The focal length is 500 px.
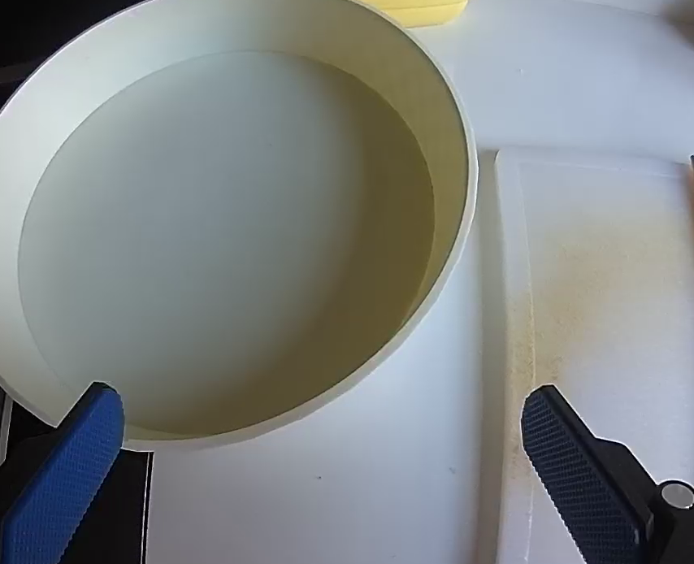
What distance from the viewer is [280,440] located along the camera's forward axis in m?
0.25

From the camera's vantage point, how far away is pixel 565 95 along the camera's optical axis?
0.33 metres

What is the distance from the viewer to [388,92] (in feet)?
0.97

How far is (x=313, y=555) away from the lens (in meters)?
0.23

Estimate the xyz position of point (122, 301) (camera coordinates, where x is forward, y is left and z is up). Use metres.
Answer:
(0.257, 0.124, -0.012)

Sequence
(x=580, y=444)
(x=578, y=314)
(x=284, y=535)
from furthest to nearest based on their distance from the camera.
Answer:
(x=578, y=314)
(x=284, y=535)
(x=580, y=444)

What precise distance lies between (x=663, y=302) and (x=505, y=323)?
0.11 meters

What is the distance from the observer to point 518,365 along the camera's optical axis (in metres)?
0.25

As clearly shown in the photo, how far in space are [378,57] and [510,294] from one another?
161 mm

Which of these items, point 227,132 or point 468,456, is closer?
point 468,456

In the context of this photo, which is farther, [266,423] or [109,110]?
[109,110]

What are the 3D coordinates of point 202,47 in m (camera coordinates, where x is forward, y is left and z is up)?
(0.317, 0.102, 0.167)

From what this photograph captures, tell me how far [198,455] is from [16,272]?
0.527ft

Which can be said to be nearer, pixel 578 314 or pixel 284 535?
pixel 284 535

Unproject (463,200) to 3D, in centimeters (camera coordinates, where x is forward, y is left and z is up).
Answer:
(21.7, -5.2, 3.6)

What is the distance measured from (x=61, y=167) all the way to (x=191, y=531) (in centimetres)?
24.7

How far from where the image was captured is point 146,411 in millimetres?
233

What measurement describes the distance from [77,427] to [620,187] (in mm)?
322

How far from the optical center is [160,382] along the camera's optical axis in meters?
0.24

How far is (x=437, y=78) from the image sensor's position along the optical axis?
244mm

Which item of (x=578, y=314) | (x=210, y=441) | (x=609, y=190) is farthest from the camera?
(x=609, y=190)

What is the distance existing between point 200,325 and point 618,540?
222 millimetres

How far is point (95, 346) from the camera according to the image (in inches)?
9.69
